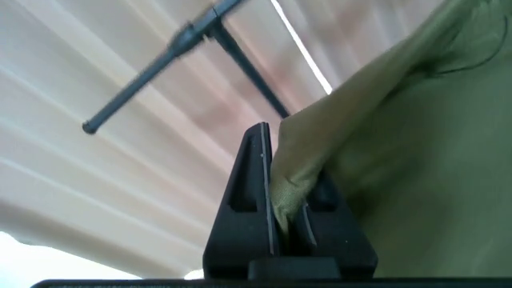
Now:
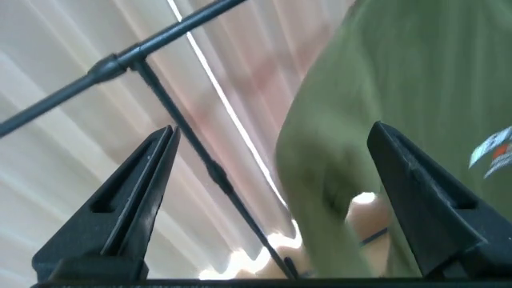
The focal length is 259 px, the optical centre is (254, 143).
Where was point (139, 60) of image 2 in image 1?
[214, 25]
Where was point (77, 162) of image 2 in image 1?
[169, 130]
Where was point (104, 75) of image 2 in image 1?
[183, 47]
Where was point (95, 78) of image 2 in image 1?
[176, 51]
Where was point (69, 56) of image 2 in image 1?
[150, 28]
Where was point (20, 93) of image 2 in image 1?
[117, 70]
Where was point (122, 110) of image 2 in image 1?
[202, 77]
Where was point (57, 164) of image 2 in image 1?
[153, 132]
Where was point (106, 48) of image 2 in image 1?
[181, 14]
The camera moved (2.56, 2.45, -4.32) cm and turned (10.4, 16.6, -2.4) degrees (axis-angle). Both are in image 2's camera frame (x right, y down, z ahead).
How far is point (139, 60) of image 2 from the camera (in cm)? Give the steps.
Match in image 1: (214, 25)
Lens distortion: small
Without the rotation = (214, 25) rotated by (-10.4, -16.6, 2.4) degrees = (141, 68)
Parallax in y = 68 − 60 = 8 px, too small to triangulate
Depth ≈ 39.5 cm
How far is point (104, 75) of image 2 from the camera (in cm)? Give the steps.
Match in image 1: (183, 47)
Lens distortion: small
Without the rotation = (183, 47) rotated by (-10.4, -16.6, 2.4) degrees = (103, 85)
Parallax in y = 85 − 75 = 10 px
Pixels from centre = 85 − 143 = -58 px
Depth = (focal length × move down − pixels from centre × move ahead) ÷ parallax = (259 × 2.45 − (-58) × (-4.32)) ÷ 10 = (634.55 − 250.56) ÷ 10 = 383.99 ÷ 10 = 38.4 cm
